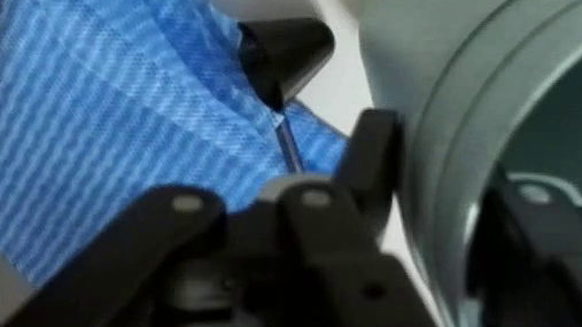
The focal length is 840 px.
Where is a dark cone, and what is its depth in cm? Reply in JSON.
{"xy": [286, 48], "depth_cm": 29.0}
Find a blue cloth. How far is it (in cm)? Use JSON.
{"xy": [123, 111], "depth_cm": 32.0}
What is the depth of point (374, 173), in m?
0.139
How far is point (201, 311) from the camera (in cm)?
10.3
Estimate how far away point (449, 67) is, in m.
0.159
